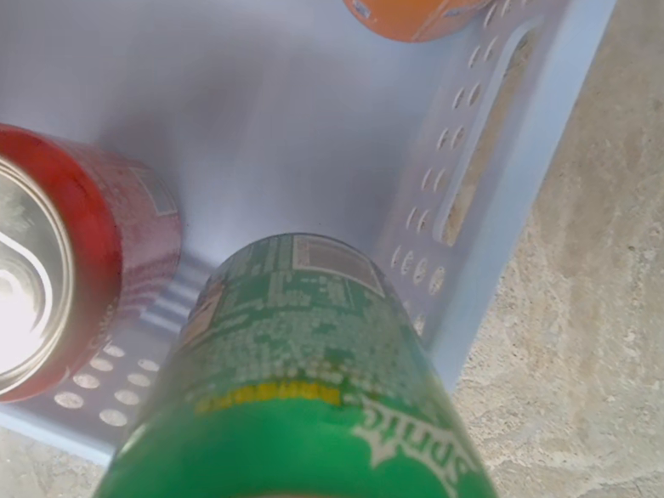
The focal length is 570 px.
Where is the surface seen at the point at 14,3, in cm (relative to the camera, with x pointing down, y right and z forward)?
(-9.1, -12.8, 22.0)

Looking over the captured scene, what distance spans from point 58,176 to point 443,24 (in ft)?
0.461

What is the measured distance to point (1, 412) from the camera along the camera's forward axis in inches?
6.25

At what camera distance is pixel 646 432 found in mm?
266

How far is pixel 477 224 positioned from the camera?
16.6 cm

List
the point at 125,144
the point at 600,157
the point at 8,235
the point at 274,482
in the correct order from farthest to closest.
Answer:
the point at 600,157
the point at 125,144
the point at 8,235
the point at 274,482

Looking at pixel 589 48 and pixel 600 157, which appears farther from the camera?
pixel 600 157

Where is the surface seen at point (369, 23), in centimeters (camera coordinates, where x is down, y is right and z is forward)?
(-8.1, 1.3, 22.2)

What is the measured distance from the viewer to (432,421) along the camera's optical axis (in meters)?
0.079

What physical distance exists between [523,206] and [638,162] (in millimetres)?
116

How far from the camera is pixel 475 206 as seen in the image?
0.171 meters

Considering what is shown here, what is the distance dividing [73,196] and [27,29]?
13.0 centimetres

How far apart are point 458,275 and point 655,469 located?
171 mm

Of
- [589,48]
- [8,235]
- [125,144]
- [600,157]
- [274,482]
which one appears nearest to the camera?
[274,482]

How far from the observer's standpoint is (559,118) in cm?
16.3

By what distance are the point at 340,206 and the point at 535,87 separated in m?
0.099

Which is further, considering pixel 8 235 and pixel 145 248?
pixel 145 248

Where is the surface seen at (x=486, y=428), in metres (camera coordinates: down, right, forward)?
(0.075, 0.067, 0.260)

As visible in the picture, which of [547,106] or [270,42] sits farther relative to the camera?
[270,42]

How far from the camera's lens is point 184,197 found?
0.770 feet

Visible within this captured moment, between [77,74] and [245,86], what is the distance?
68 millimetres

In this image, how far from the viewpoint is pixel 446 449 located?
0.077m

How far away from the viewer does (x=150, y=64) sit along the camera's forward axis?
227 mm
